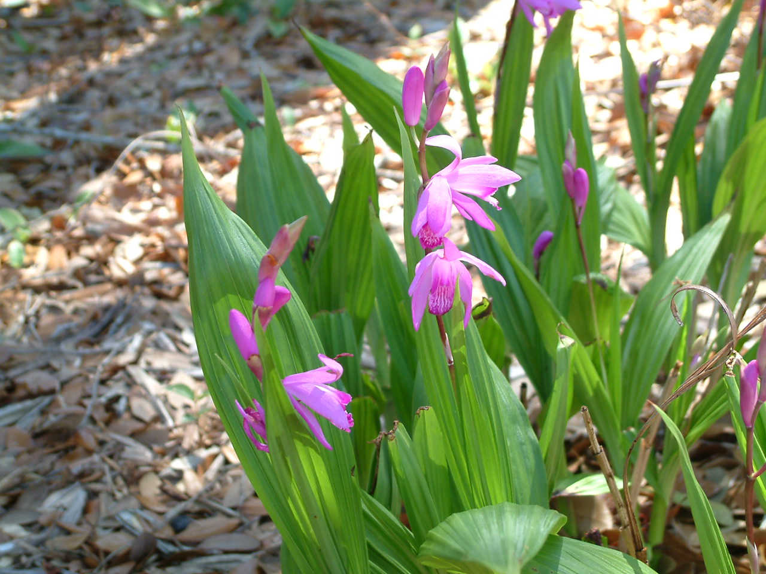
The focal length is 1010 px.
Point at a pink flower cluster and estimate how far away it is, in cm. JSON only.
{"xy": [446, 199], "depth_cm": 58.4}
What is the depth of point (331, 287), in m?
0.865
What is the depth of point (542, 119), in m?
0.899
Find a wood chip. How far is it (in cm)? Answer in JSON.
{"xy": [207, 529], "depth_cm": 95.2}
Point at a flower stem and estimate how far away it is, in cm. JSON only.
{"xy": [590, 297], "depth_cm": 78.8}
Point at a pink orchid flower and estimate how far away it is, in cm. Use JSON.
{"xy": [270, 272], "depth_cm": 54.9}
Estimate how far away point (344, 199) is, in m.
0.817
